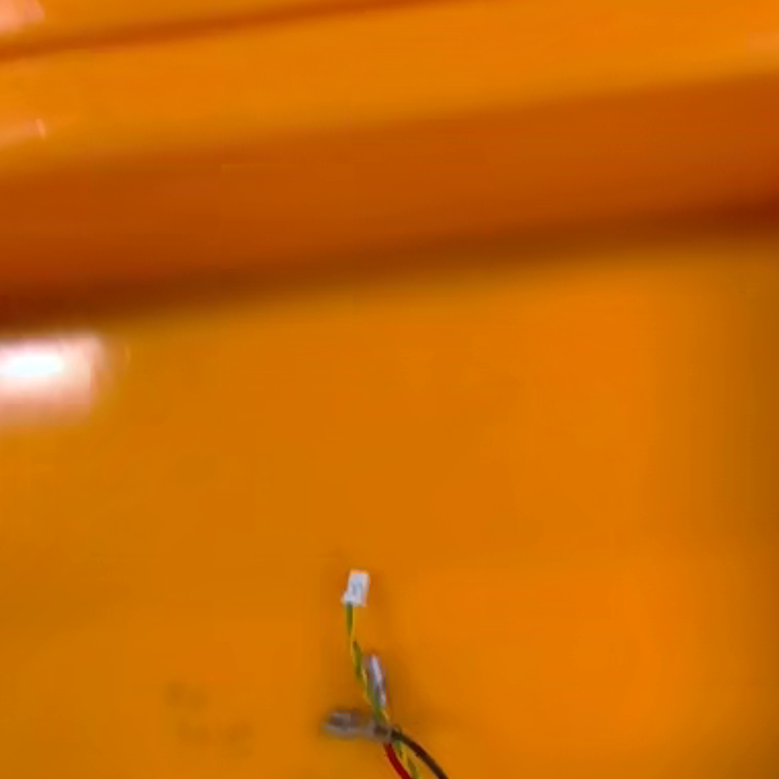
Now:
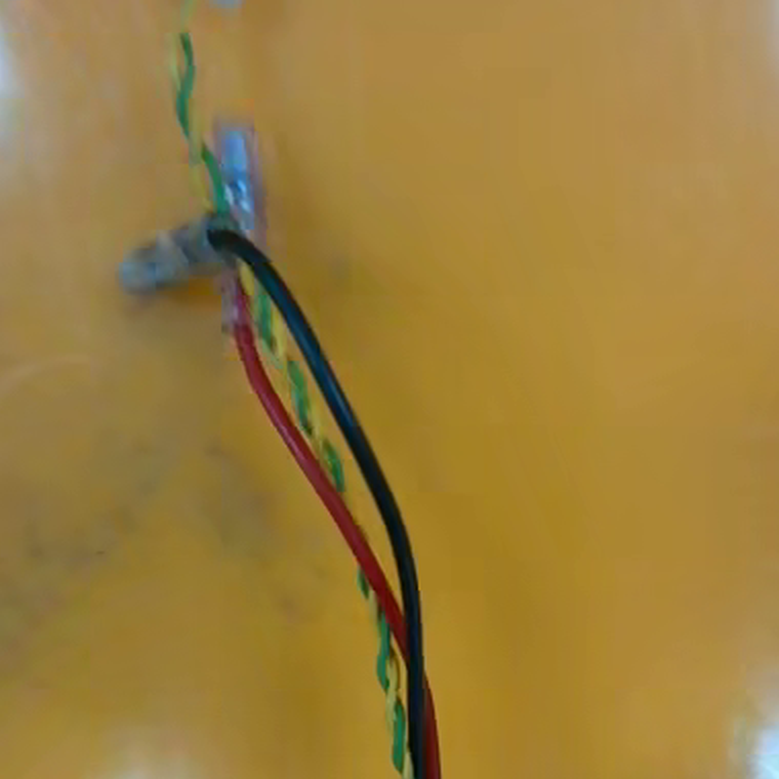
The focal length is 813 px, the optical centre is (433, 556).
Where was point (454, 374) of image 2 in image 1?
[477, 754]
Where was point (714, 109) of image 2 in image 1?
[595, 632]
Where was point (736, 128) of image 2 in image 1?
[606, 639]
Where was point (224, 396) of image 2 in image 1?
[364, 769]
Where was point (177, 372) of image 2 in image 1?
[341, 758]
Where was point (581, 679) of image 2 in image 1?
out of view
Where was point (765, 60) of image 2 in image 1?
[616, 611]
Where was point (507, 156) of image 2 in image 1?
[498, 658]
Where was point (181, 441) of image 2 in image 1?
out of view
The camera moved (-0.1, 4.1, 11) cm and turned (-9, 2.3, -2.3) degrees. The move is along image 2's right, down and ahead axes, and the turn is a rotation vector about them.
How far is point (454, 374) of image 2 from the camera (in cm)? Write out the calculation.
Same point in image 1: (477, 754)
Lens distortion: small
Without the rotation = (477, 754) rotated by (9, -2.3, 2.3) degrees = (438, 623)
Shift in y = 623 − 374 = 249 px
Pixels from centre = 623 − 556 = 67 px
Depth = (focal length × move down − pixels from centre × move ahead) / shift = (813 × 4.1 − 67 × 11) / 249 = (3333.3 − 737) / 249 = 2596.3 / 249 = 10.4 cm
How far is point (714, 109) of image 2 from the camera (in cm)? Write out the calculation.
Same point in image 1: (595, 632)
Lens distortion: small
Without the rotation = (595, 632) rotated by (9, -2.3, 2.3) degrees = (560, 510)
Shift in y = 510 − 109 = 401 px
Pixels from centre = 510 − 556 = -46 px
Depth = (focal length × move down − pixels from centre × move ahead) / shift = (813 × 4.1 − (-46) × 11) / 401 = (3333.3 − (-506)) / 401 = 3839.3 / 401 = 9.6 cm
